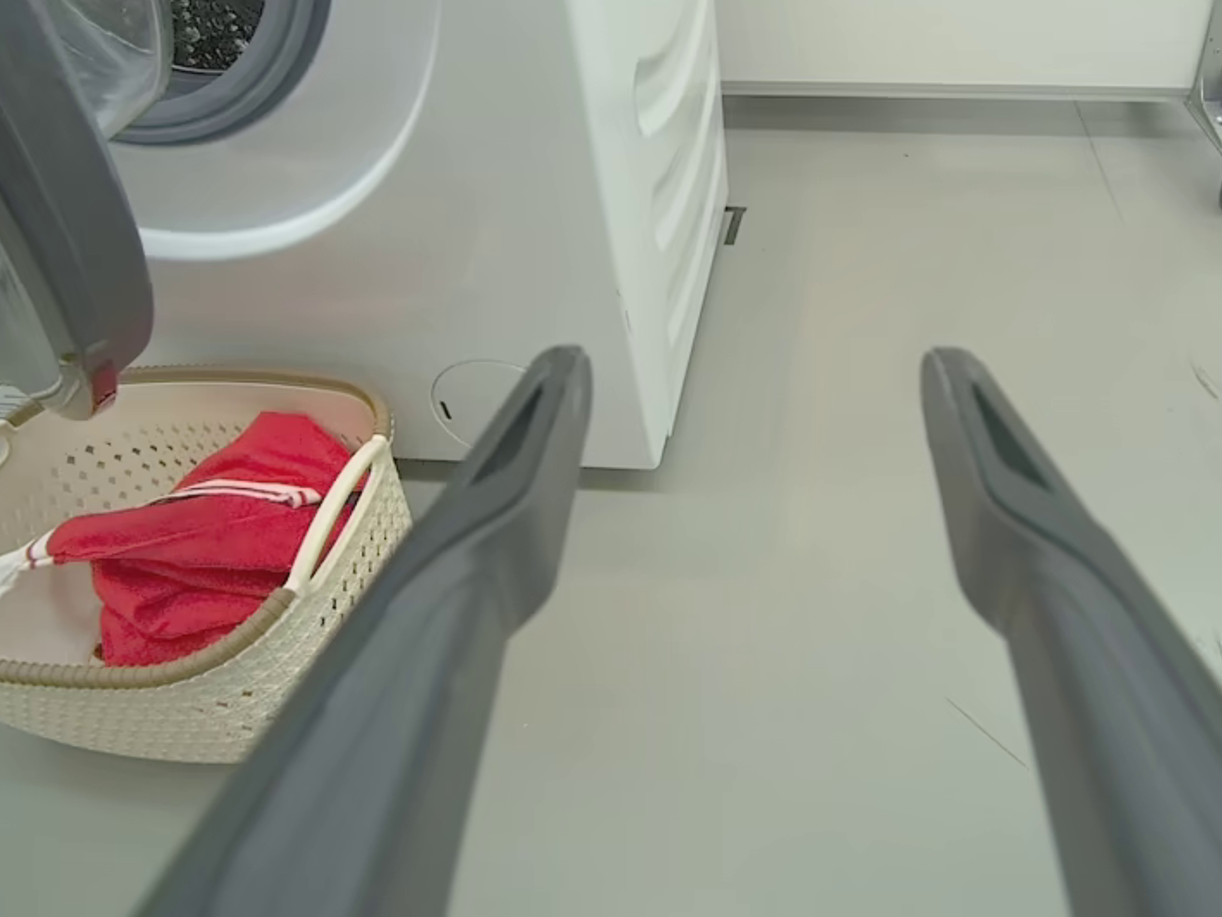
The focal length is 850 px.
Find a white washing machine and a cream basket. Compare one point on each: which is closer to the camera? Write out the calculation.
White washing machine: pixel (388, 173), depth ≈ 48.7 cm
Cream basket: pixel (181, 712), depth ≈ 43.5 cm
Depths: 43.5 < 48.7
Closer to the camera: cream basket
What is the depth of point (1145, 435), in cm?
66.3
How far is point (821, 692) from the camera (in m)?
0.517
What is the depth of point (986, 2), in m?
0.946
